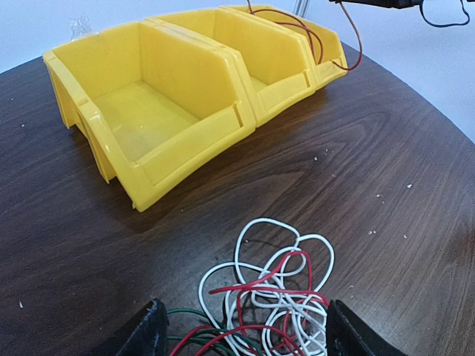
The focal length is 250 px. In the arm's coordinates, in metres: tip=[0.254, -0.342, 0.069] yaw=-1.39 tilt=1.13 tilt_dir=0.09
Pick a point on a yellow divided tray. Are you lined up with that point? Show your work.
Yellow divided tray: pixel (164, 90)
Going straight down, the gripper lands at: (232, 327)
Gap right in the picture ≈ -0.085 m
Gap up in the picture ≈ 0.220 m
Picture right, in the arm's axes = (cos(yaw), sin(yaw)) = (cos(-1.39), sin(-1.39)) = (0.180, -0.984)
Picture up, in the arm's axes = (-sin(yaw), cos(yaw)) = (0.984, 0.180)
Move = gap right · picture right + gap up · picture up = -0.085 · (0.180, -0.984) + 0.220 · (0.984, 0.180) = (0.201, 0.123) m
New position = tip + move = (0.254, -0.342) + (0.201, 0.123) = (0.455, -0.219) m
Distance to move = √(0.201² + 0.123²) = 0.236 m
Lined up (within 0.02 m)? 0.236 ≥ 0.02, so no
